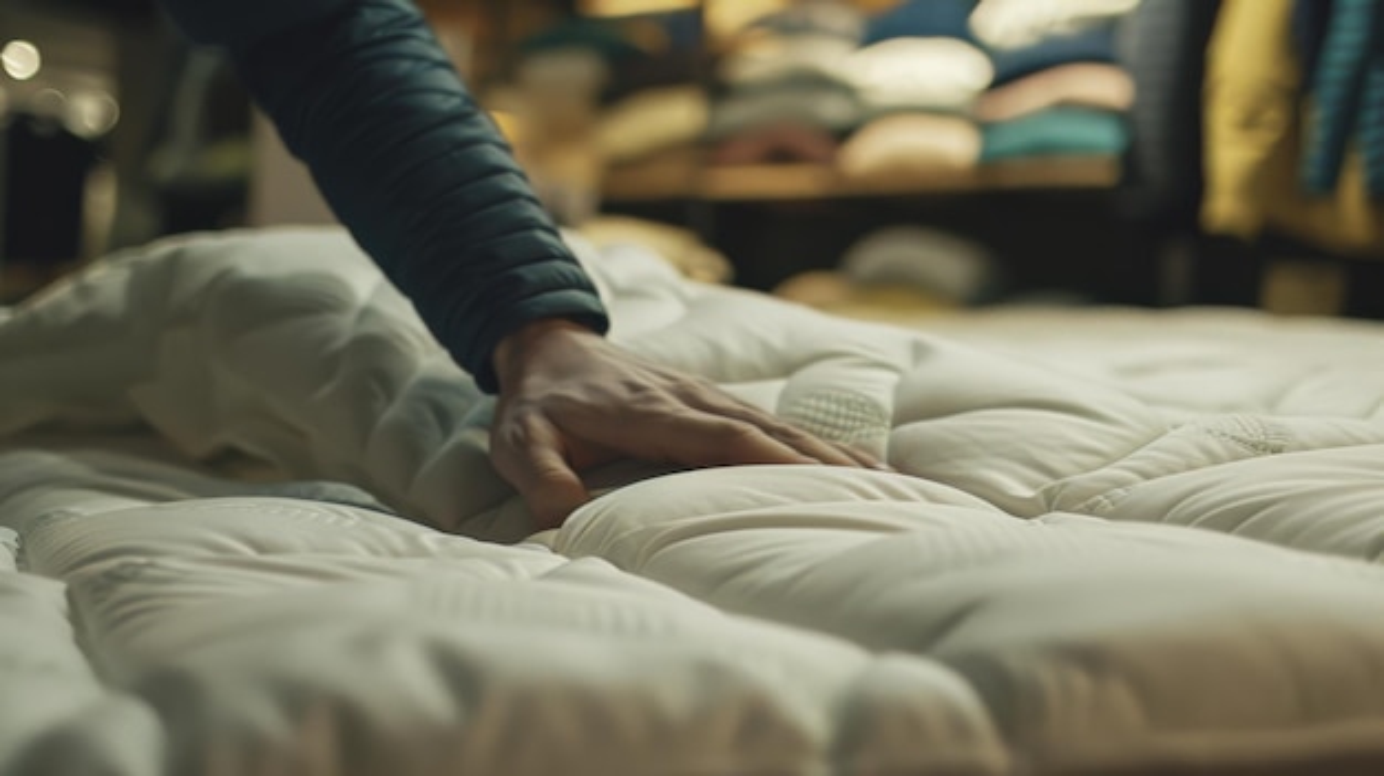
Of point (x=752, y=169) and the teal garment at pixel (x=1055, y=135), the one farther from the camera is point (x=752, y=169).
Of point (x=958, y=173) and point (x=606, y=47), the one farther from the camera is point (x=606, y=47).
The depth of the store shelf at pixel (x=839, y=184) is 4.02 m.
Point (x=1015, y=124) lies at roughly 3.67 m from the camera.
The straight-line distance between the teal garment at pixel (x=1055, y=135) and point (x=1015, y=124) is 0.12 m.
